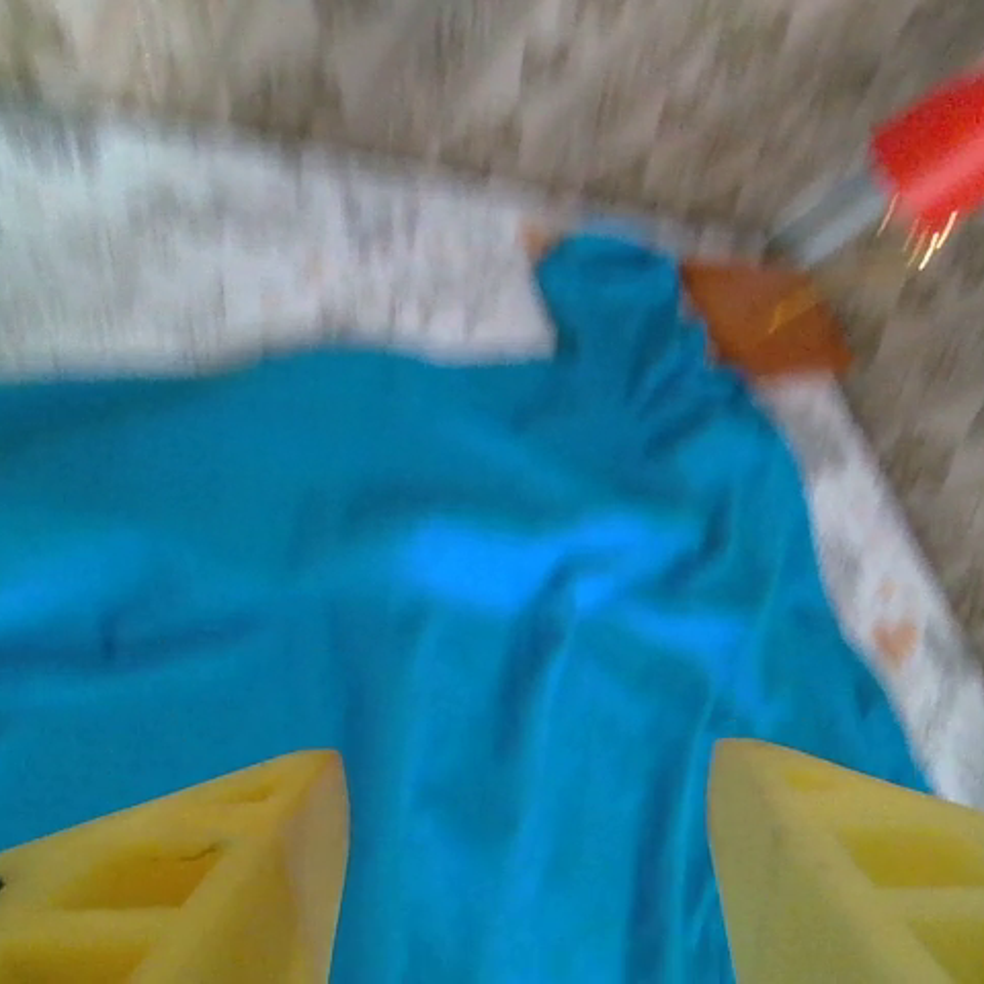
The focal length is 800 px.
Robot, how far are your fingertips from the blue cloth seen at 513,585 (cm)?
30.5
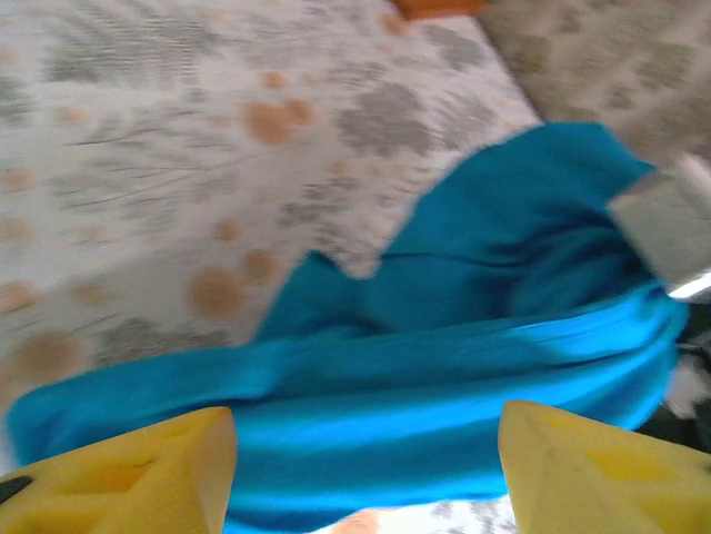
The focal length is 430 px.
Robot, how far are your fingertips from the blue cloth seen at 371,386 (cm)?
7.2
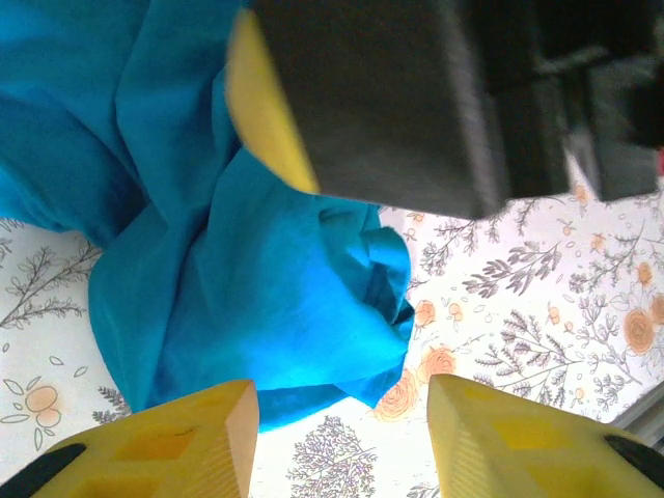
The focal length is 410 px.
Robot, how far are your fingertips from the blue cloth seen at 126,173 (cm)?
16.5
